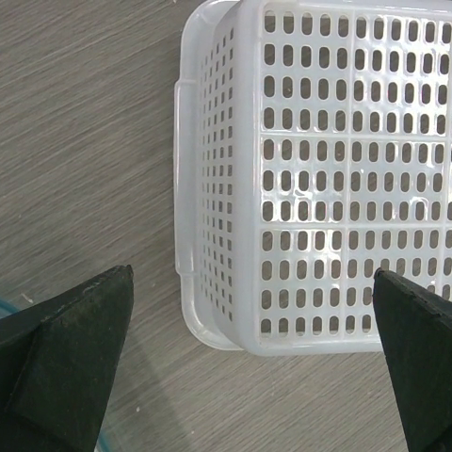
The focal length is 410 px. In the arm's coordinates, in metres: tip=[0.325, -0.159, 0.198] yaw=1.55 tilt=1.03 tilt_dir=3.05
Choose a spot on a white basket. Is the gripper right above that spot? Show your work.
White basket: pixel (415, 137)
Where the gripper would land: (238, 281)
Error right in the image ≈ 0.094 m
Error up in the image ≈ 0.078 m
Image right, in the arm's axes = (cos(yaw), sin(yaw)) = (cos(1.55), sin(1.55)) = (0.021, 1.000)
Image up, in the arm's axes = (-sin(yaw), cos(yaw)) = (-1.000, 0.021)
Move = error right · image right + error up · image up = 0.094 · (0.021, 1.000) + 0.078 · (-1.000, 0.021) = (-0.076, 0.096) m
New position = tip + move = (0.325, -0.159) + (-0.076, 0.096) = (0.249, -0.063) m
Distance to move = √((-0.076)² + 0.096²) = 0.122 m
Lined up (within 0.02 m)? 0.122 ≥ 0.02, so no
